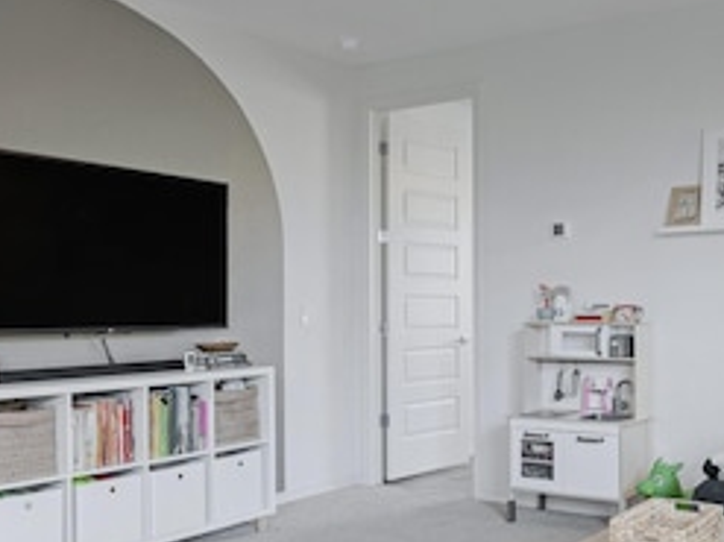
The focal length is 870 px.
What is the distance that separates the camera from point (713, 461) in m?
3.56

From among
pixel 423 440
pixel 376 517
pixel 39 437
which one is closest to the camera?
pixel 39 437

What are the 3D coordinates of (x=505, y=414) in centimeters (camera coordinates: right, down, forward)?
(83, 81, 483)

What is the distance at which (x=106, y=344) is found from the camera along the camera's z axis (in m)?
4.30

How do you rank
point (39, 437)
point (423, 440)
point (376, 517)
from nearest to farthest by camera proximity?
1. point (39, 437)
2. point (376, 517)
3. point (423, 440)

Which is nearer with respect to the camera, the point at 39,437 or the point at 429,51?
the point at 39,437

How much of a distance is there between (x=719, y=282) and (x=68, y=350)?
3.03 meters

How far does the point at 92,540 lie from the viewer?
150 inches

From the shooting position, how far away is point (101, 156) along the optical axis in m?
4.32

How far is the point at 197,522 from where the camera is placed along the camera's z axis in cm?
421

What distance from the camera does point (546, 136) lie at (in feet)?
15.5

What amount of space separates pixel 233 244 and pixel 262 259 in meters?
0.22

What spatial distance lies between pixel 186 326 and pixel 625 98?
8.24ft

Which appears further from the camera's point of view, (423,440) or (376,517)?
(423,440)

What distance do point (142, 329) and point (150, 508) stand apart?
32.7 inches

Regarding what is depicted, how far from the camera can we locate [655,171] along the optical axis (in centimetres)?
432

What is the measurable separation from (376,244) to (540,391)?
4.64ft

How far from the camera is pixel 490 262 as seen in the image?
16.3 feet

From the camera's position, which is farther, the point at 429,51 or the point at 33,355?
the point at 429,51

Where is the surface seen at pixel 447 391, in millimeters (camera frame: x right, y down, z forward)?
(602, 819, 5880)

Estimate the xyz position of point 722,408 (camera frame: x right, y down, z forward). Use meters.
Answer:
(1.77, 0.68, 4.02)

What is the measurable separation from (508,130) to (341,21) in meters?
1.06

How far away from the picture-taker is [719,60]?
13.5 feet
